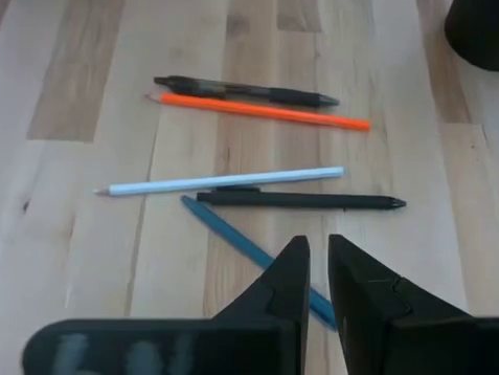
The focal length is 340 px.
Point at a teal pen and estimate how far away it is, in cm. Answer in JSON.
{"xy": [253, 255], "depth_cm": 22.1}
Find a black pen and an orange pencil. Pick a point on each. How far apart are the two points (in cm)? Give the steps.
Black pen: at (300, 199), depth ≈ 23.7 cm
Orange pencil: at (264, 110), depth ≈ 26.0 cm
Gap in the image plane ≈ 7.3 cm
Depth gap = 26.0 - 23.7 = 2.3 cm
Straight-line distance = √(gap in the image plane² + depth gap²) = √(7.3² + 2.3²) = 7.7 cm
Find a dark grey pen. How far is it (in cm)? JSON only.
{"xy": [243, 92], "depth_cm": 26.5}
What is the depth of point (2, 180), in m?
0.23
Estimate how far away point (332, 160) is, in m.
0.26
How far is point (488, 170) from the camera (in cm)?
26.5
